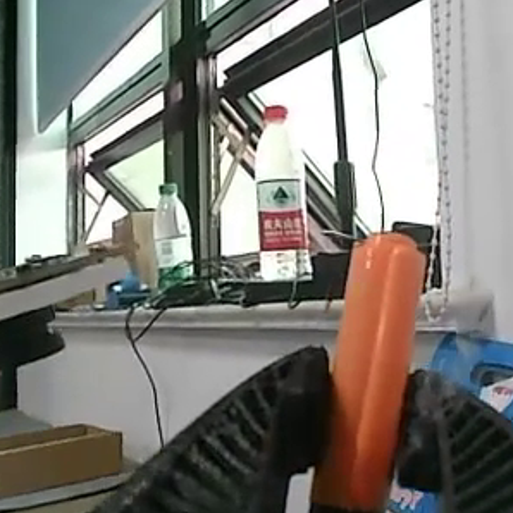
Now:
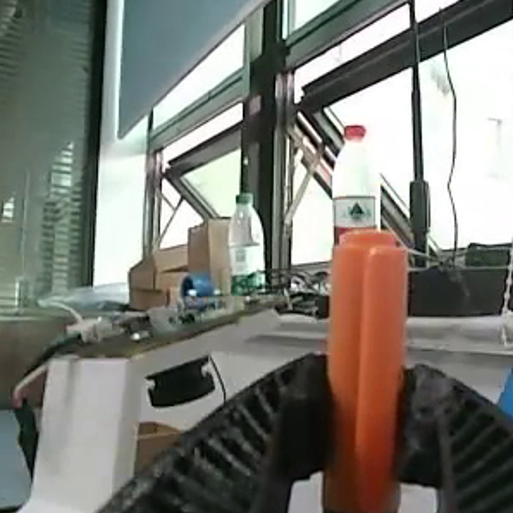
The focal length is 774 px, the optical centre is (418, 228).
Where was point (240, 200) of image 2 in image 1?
[164, 191]
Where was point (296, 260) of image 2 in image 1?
[228, 251]
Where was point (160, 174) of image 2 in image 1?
[83, 168]
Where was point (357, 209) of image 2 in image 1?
[281, 193]
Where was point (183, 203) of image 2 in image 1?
[108, 198]
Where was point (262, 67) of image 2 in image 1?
[182, 53]
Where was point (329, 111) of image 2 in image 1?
[253, 95]
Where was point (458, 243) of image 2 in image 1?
[385, 223]
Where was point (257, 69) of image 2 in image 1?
[177, 55]
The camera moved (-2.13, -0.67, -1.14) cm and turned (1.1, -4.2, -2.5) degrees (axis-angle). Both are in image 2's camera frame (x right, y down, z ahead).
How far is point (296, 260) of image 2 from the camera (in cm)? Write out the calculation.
In image 1: (228, 251)
Lens distortion: small
Without the rotation = (228, 251) rotated by (-1.1, 4.2, 2.5) degrees = (286, 258)
Shift in x = 286 - 296 = -10 px
Pixels from centre = 286 - 418 = -132 px
Depth = (focal length · move right - pixels from centre · move ahead) / shift = (774 · (-2.13) - (-132) · (-1.14)) / (-10) = (-1648.62 - 150.48) / (-10) = -1799.1 / (-10) = 179.9 cm
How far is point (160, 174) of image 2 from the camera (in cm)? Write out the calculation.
In image 1: (83, 168)
Lens distortion: small
Without the rotation = (83, 168) rotated by (-1.1, 4.2, 2.5) degrees = (151, 171)
Shift in x = 151 - 160 = -9 px, too small to triangulate
Estimated depth ≈ 291.2 cm
